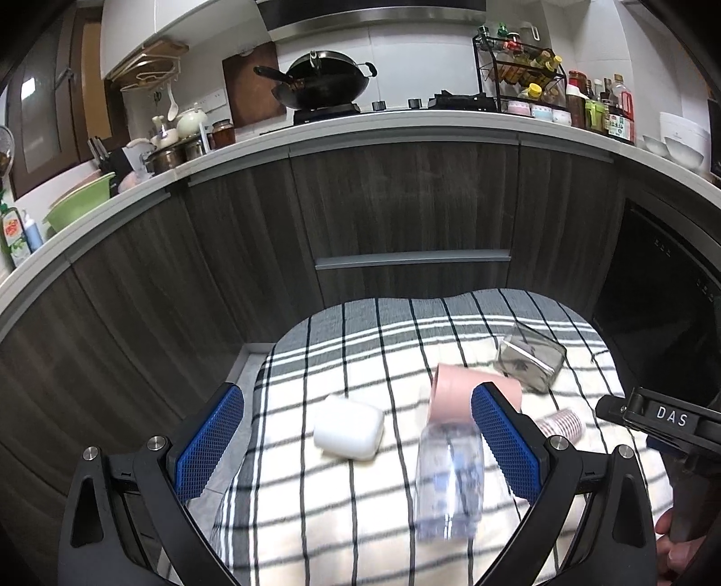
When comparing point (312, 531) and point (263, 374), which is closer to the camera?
point (312, 531)

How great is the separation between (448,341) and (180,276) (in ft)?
2.482

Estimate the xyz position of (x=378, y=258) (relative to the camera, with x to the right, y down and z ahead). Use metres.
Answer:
(0.061, -0.135, 0.785)

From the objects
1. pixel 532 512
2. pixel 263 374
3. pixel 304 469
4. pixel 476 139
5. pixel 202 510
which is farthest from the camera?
pixel 202 510

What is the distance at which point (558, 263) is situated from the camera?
2.335 ft

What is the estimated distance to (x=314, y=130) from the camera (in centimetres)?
55.6

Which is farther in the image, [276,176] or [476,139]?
[276,176]

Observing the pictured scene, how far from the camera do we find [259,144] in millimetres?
581

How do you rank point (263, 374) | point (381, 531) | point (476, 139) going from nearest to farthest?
point (381, 531) < point (263, 374) < point (476, 139)

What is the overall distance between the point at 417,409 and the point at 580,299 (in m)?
0.880

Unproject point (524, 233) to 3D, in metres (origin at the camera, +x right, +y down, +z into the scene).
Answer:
(0.483, -0.210, 0.677)

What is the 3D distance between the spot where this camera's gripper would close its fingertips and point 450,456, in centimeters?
16.8

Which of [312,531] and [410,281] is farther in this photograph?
[410,281]

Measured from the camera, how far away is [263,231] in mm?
764

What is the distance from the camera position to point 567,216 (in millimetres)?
613

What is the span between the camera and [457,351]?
40.4 cm

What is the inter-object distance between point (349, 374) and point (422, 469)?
0.642 feet

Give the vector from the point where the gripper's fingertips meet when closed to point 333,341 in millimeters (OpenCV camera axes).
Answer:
(-40, 24, 332)

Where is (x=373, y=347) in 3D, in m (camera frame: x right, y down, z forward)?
(0.027, 0.066, 0.438)

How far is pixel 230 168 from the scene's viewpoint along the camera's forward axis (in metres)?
0.643

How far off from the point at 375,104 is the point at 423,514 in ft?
2.770

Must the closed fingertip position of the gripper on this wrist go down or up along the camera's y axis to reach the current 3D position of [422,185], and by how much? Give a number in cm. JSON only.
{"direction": "up", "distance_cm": 34.1}

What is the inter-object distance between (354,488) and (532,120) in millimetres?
815

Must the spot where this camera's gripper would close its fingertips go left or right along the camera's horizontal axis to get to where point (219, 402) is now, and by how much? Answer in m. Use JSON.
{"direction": "left", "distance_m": 0.051}

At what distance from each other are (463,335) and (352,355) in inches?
7.22

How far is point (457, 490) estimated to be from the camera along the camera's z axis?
0.196 m

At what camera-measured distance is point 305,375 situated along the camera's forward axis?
0.410 meters
